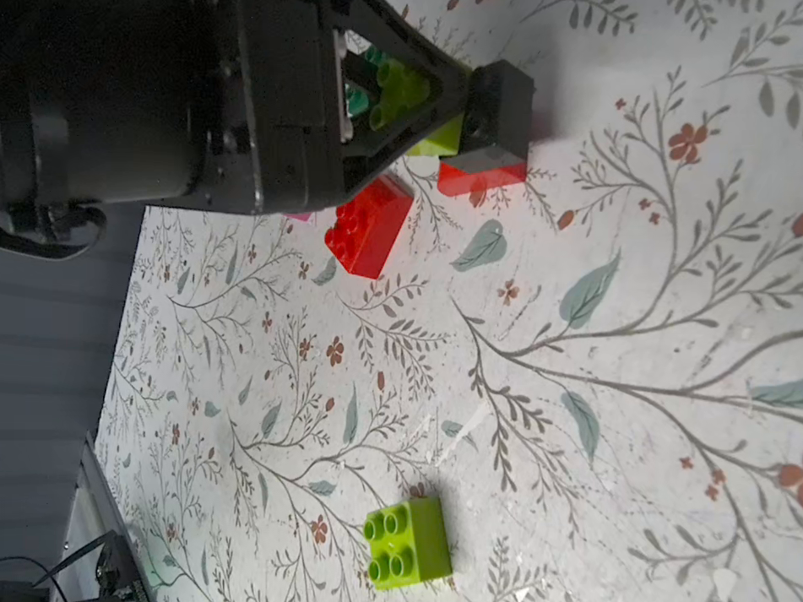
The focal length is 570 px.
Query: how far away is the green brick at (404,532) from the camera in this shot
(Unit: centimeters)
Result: Depth: 25 centimetres.
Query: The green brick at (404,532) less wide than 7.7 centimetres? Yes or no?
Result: Yes.
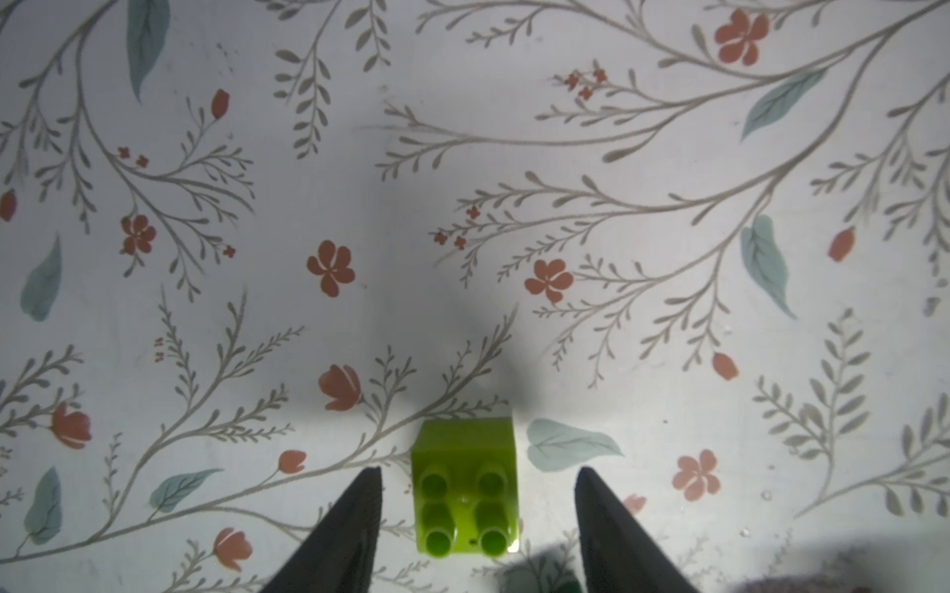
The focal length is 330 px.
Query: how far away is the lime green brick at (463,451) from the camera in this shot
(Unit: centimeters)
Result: Depth: 10 centimetres.
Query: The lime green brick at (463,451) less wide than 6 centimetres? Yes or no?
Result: Yes.
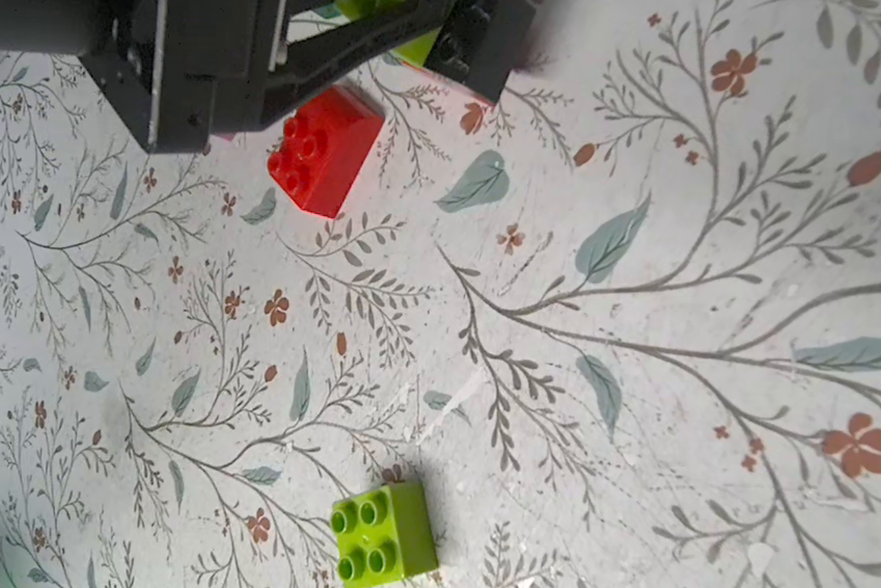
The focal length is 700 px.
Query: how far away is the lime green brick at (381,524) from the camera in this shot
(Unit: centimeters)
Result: Depth: 26 centimetres.
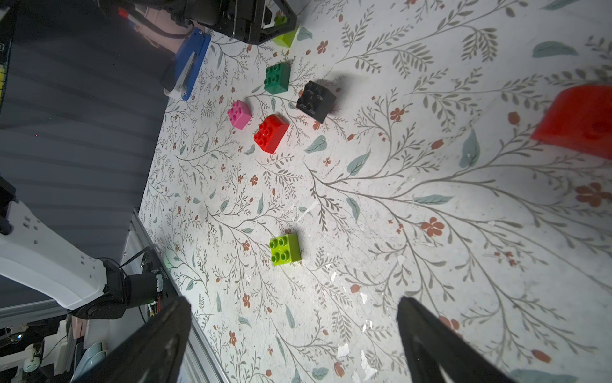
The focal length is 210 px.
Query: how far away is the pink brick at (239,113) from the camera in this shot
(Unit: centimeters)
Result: Depth: 36 centimetres.
